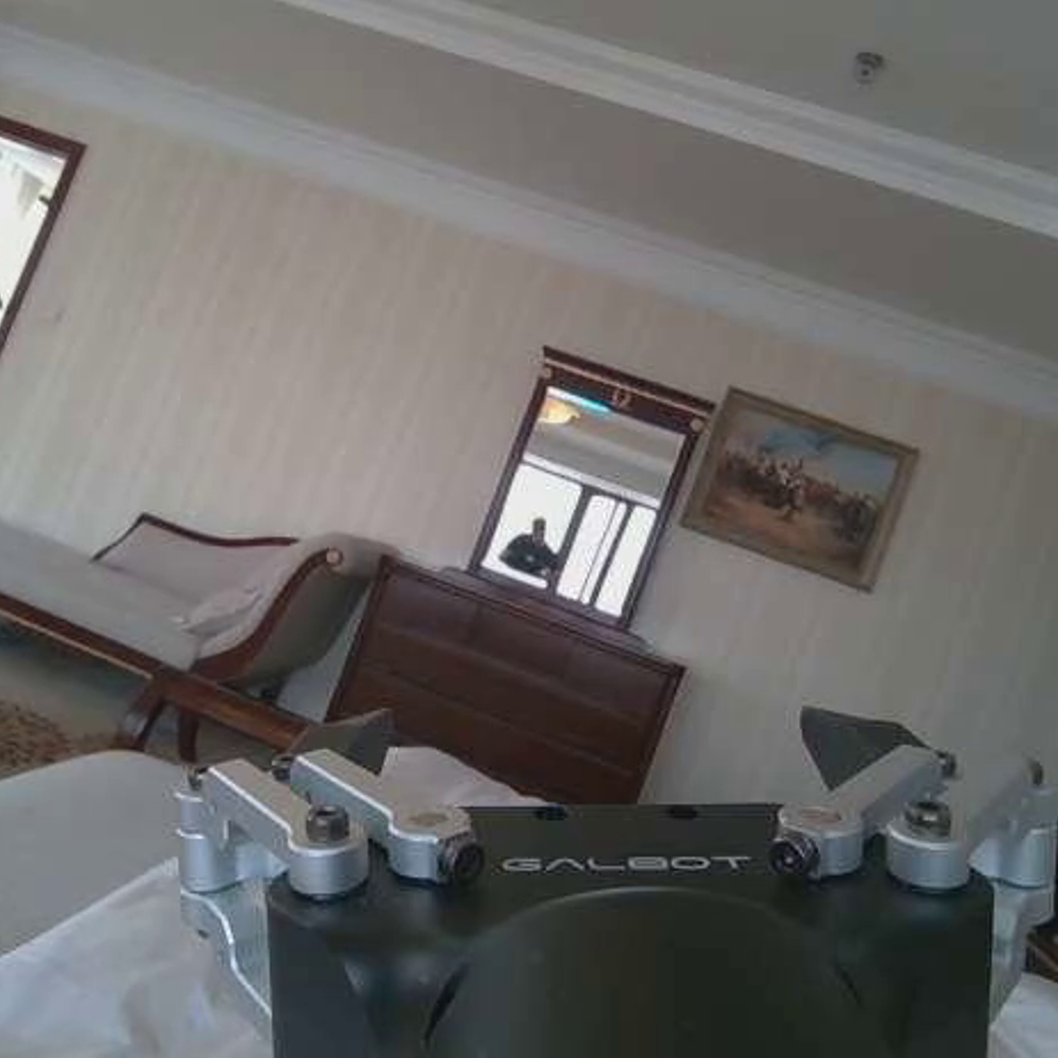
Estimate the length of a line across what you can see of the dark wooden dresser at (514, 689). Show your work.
Real size: about 112.6 cm
Edge pixels: (360, 631), (657, 744)
Size in pixels = sqrt((657 - 360)^2 + (744 - 631)^2) = 318 px
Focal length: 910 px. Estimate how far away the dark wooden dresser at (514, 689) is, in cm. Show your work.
Depth = focal length * real size / size in pixels = 910 * 112.6 / 318 = 322.2 cm
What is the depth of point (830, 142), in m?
2.72
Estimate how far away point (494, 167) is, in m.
3.57
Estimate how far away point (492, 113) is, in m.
3.13
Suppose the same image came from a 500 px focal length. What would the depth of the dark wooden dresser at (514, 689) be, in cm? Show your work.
Depth = focal length * real size / size in pixels = 500 * 112.6 / 318 = 177.0 cm
